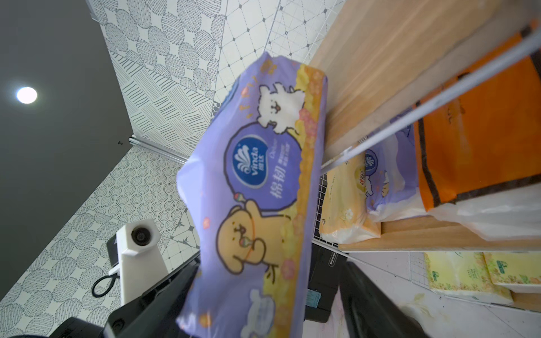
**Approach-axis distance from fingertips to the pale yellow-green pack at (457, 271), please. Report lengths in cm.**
14.9cm

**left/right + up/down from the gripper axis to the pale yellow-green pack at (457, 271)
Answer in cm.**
31.5cm right, then 20.2cm down

